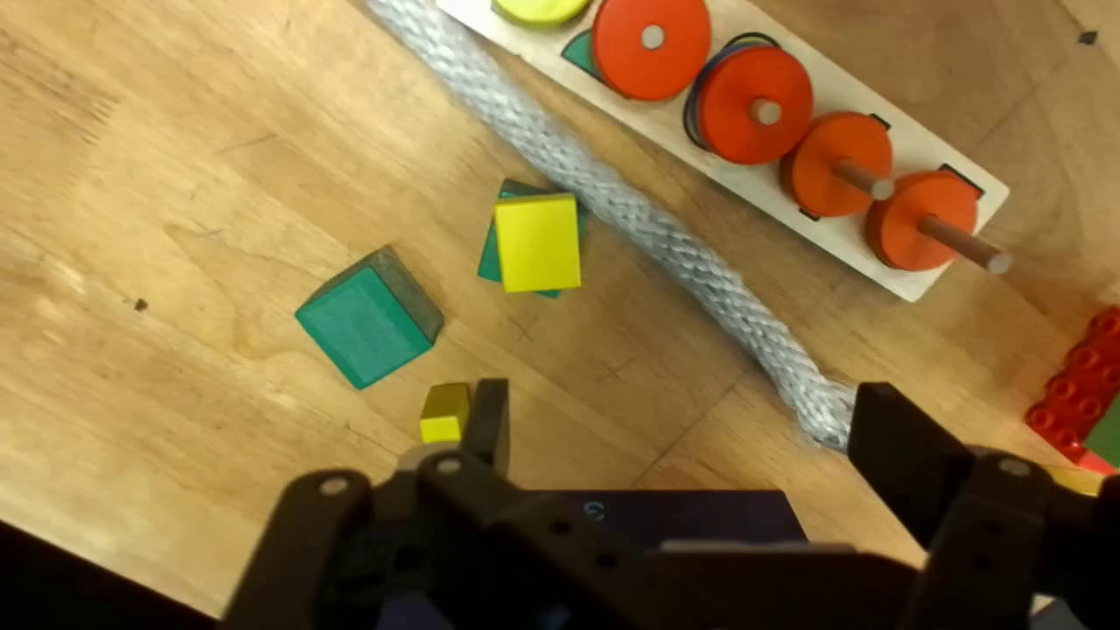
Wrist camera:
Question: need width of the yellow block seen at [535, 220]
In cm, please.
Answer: 2.6

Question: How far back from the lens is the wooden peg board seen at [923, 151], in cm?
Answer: 23.0

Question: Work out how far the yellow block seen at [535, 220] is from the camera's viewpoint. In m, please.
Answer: 0.207

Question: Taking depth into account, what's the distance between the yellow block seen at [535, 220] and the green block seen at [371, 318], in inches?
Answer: 2.5

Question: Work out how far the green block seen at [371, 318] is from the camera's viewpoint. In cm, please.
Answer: 21.5

